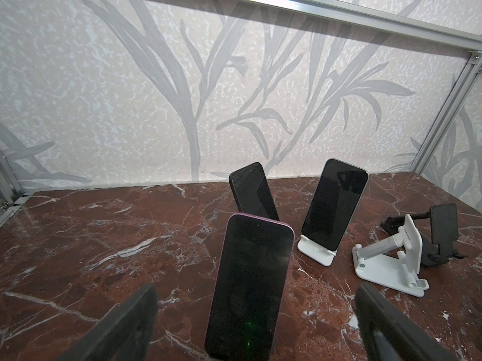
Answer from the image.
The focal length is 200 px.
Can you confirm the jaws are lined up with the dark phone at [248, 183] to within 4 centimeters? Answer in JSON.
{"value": false}
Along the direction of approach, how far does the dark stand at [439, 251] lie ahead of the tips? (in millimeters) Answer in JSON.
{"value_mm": 217}
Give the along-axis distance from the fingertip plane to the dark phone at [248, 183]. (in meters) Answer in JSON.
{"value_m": 0.207}
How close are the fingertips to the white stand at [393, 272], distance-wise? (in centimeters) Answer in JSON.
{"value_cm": 37.8}
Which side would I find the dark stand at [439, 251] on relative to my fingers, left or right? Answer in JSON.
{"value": "right"}
